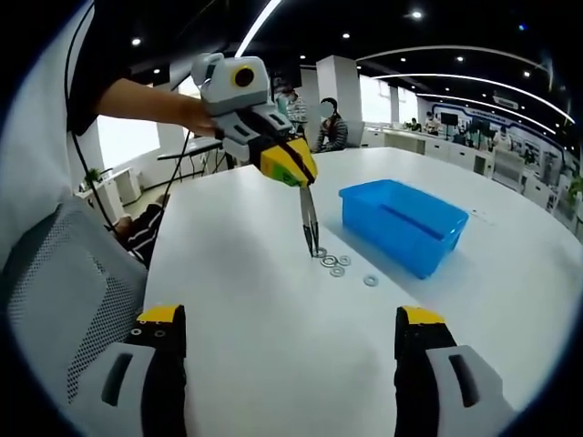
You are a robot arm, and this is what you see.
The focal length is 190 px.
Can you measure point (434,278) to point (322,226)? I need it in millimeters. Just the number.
175

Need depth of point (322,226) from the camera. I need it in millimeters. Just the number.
288

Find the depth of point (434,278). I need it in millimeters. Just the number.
169

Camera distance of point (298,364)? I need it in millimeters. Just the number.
115

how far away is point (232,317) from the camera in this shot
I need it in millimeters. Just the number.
157

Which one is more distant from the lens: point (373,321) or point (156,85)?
point (156,85)

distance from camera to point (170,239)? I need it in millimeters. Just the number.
282

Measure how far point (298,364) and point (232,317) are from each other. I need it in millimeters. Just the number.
75

